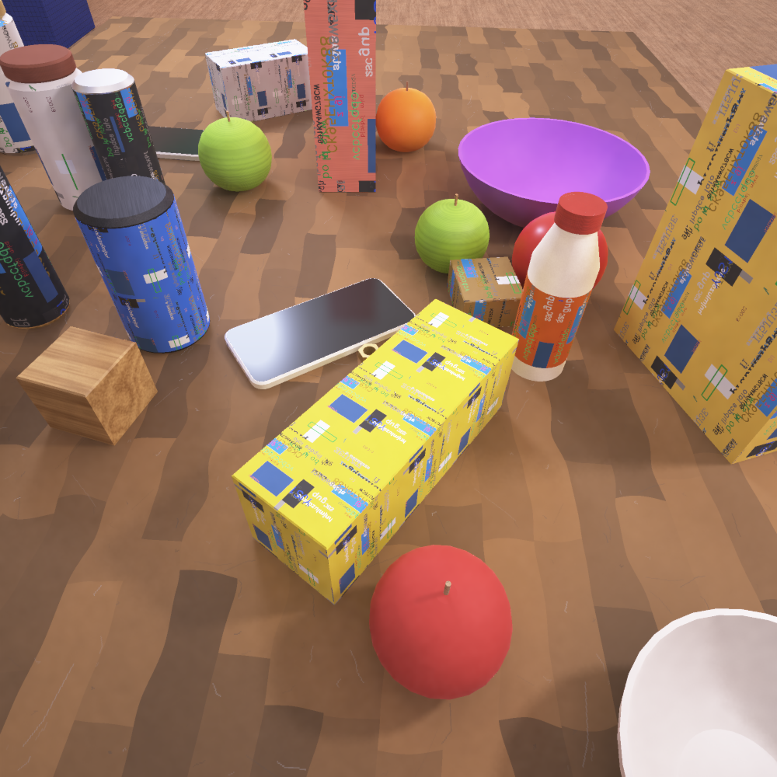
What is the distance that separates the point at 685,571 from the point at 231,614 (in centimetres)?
26.9

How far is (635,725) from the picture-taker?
10.11 inches

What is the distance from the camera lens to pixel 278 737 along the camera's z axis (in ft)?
0.881

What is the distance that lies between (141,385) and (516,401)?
0.911 ft

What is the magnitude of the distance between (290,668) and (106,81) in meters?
0.502

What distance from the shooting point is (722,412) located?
379 millimetres

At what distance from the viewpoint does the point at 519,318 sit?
1.345 ft

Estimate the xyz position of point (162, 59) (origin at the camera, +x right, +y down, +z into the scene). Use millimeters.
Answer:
(-377, -549, 913)

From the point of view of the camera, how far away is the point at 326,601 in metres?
0.314

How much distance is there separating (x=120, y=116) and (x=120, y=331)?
0.201 metres

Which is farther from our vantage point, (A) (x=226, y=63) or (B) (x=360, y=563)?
(A) (x=226, y=63)

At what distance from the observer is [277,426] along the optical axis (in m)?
0.398

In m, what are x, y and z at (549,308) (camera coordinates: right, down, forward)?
(0.112, -0.055, 0.381)

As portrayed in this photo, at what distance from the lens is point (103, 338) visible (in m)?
0.380

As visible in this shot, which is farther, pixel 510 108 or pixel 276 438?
pixel 510 108

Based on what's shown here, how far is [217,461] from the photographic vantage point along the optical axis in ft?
1.236

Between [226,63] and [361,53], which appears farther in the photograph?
[226,63]
